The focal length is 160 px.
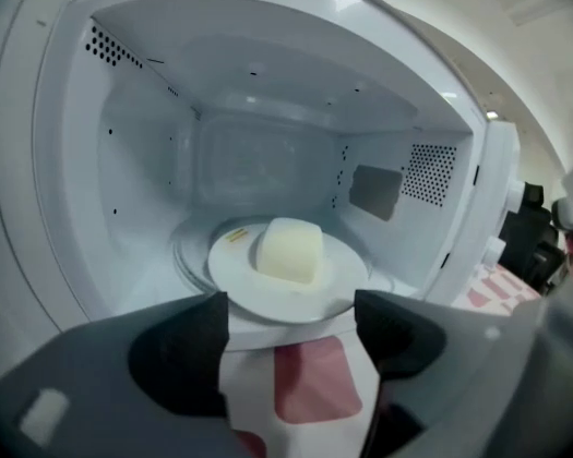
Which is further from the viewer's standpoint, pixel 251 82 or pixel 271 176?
pixel 271 176

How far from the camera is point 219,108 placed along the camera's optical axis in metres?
0.228

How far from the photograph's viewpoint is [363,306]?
8.1 cm

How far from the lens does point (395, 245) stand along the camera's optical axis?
0.191 m

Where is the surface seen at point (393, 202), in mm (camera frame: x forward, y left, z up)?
(196, -144, 34)

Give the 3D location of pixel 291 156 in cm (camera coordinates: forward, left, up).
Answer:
(31.7, -1.1, 14.9)

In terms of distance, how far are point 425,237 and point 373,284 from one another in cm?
7.8

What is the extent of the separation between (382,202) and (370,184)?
0.128 feet

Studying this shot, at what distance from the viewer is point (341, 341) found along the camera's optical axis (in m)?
0.147

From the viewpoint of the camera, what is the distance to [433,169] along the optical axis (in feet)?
0.451

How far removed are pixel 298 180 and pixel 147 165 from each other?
10.65 inches

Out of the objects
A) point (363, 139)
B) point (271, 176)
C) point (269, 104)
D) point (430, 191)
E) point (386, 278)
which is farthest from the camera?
point (271, 176)

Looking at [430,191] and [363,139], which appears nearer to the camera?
[430,191]

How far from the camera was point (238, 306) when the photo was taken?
4.72 inches

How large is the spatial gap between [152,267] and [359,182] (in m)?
0.308

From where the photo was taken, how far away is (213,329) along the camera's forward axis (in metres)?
0.072

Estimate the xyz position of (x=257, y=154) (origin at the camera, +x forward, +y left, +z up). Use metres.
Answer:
(0.298, 0.058, 0.145)

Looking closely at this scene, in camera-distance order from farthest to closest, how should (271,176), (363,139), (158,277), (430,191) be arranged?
(271,176)
(363,139)
(430,191)
(158,277)

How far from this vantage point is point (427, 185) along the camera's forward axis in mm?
146

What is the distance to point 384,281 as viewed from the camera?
17.0 cm

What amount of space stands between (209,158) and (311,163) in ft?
0.686

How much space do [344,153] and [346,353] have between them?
12.91 inches

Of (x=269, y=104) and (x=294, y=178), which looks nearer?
(x=269, y=104)
